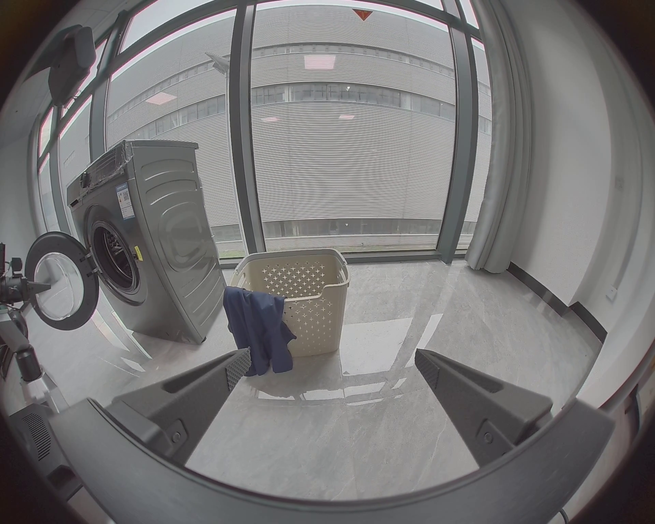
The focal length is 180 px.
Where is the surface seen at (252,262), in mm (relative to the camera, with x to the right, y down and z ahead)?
(-298, 4, 673)

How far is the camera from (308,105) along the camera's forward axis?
86.5 centimetres

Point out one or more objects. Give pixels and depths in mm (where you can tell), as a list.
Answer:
- garment (259, 328): 486 mm
- basket (300, 292)

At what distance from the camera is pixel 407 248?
4.623 ft

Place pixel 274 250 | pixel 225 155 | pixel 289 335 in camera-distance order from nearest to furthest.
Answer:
pixel 289 335 < pixel 225 155 < pixel 274 250

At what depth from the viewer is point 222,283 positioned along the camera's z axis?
2.940ft

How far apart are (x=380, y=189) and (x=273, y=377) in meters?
1.248

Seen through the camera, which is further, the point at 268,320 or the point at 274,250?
the point at 274,250

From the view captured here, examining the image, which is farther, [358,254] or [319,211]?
[358,254]

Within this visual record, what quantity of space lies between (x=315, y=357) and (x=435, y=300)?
2.456 feet

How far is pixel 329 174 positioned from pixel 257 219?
568 millimetres

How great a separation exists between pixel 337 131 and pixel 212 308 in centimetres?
124.6

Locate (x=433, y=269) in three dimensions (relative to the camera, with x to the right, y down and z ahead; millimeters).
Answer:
(807, 60, 1235)

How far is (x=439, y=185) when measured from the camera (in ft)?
3.828

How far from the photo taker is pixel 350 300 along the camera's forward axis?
0.965 metres

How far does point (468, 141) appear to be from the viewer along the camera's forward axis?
864 mm

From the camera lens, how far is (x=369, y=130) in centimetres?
96.6

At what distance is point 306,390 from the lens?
0.535m
